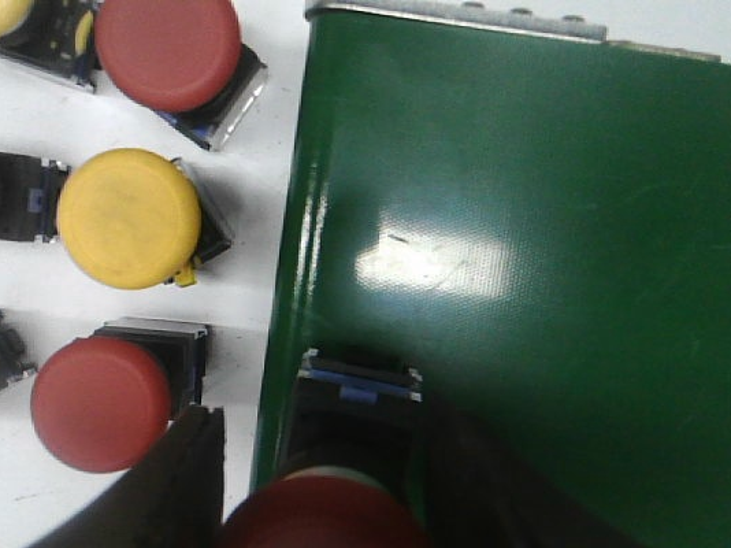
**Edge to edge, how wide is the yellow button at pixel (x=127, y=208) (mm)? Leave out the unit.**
38

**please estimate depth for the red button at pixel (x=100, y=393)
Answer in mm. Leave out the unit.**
186

